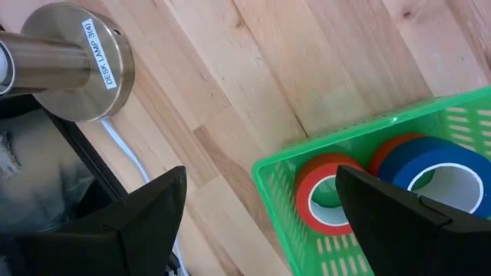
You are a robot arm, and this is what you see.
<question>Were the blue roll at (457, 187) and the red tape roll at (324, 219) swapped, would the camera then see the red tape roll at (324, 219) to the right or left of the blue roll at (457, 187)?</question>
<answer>Right.</answer>
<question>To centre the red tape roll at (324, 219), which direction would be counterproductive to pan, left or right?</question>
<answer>Left.</answer>
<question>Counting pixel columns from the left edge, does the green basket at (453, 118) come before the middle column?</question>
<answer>No.</answer>
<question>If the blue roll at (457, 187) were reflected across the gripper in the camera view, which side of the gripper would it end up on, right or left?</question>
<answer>Left.</answer>
